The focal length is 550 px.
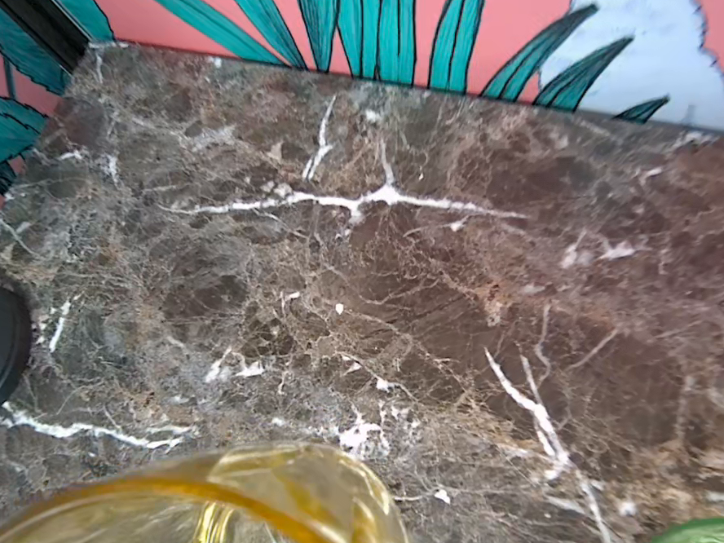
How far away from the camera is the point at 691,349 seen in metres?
0.29

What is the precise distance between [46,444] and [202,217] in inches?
7.56

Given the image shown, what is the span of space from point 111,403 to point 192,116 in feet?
0.76

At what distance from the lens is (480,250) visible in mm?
358

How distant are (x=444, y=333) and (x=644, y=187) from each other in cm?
15.3

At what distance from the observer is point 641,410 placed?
286mm

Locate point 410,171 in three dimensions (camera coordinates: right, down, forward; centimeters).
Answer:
(3.7, -6.4, 40.2)

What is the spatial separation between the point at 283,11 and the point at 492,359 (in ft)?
0.97

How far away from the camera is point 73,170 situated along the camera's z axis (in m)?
0.52

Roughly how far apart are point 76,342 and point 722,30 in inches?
18.66

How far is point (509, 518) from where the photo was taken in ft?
0.94

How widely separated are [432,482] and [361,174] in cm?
21.3

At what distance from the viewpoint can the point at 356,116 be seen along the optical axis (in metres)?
0.44

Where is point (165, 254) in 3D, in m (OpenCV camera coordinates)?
(-0.149, -0.009, 0.449)

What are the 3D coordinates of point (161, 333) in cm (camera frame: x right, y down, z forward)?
(-14.4, 4.5, 42.0)

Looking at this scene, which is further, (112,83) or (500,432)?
(112,83)

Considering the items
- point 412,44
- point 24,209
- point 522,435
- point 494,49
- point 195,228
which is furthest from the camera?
point 24,209

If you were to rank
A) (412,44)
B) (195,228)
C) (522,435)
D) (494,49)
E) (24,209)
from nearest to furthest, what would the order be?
(522,435) → (494,49) → (412,44) → (195,228) → (24,209)

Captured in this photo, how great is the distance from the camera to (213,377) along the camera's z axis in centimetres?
39.0

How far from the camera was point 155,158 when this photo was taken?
1.623 feet

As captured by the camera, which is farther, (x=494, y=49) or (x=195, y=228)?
(x=195, y=228)

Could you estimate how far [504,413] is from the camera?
311mm

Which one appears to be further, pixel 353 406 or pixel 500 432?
pixel 353 406
